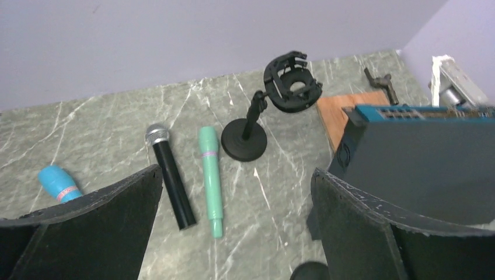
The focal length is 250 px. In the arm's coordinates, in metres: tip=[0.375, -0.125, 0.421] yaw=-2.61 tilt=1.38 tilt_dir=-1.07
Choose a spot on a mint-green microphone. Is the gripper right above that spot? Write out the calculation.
Mint-green microphone: pixel (210, 175)
Going straight down, the gripper lands at: (209, 245)
Error right in the image ≈ -0.010 m
Error up in the image ≈ 0.130 m
Image right, in the arm's axes = (cos(yaw), sin(yaw)) = (cos(-2.61), sin(-2.61)) = (-0.862, -0.507)
Image up, in the arm's axes = (-sin(yaw), cos(yaw)) = (0.507, -0.862)
Move = error right · image right + error up · image up = -0.010 · (-0.862, -0.507) + 0.130 · (0.507, -0.862) = (0.075, -0.107) m
Goal = tip + move = (0.375, -0.125) + (0.075, -0.107) = (0.450, -0.232) m
Distance to move = √(0.075² + (-0.107)²) = 0.131 m
Lined up (within 0.02 m)? 0.131 ≥ 0.02, so no
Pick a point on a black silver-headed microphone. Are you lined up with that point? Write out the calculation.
Black silver-headed microphone: pixel (172, 181)
Going straight down, the gripper lands at: (209, 245)
Error right in the image ≈ -0.084 m
Error up in the image ≈ 0.111 m
Image right, in the arm's axes = (cos(yaw), sin(yaw)) = (cos(-2.61), sin(-2.61)) = (-0.862, -0.507)
Image up, in the arm's axes = (-sin(yaw), cos(yaw)) = (0.507, -0.862)
Move = error right · image right + error up · image up = -0.084 · (-0.862, -0.507) + 0.111 · (0.507, -0.862) = (0.129, -0.053) m
Goal = tip + move = (0.375, -0.125) + (0.129, -0.053) = (0.504, -0.178) m
Distance to move = √(0.129² + (-0.053)²) = 0.139 m
Lined up (within 0.02 m)? 0.139 ≥ 0.02, so no
